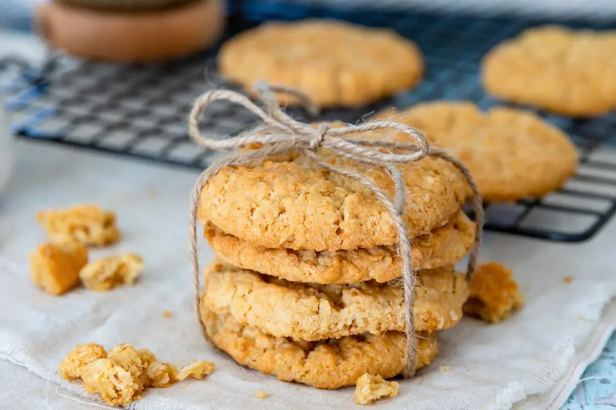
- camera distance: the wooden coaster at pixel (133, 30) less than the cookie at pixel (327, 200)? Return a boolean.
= False
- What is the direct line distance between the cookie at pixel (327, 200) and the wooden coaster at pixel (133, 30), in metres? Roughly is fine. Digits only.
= 0.21
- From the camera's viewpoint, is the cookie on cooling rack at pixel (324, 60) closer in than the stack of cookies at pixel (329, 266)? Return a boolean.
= False
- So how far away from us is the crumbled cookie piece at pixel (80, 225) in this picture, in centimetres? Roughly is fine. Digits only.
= 40
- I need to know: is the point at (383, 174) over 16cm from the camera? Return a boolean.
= True
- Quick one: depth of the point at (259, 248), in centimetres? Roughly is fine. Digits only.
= 33
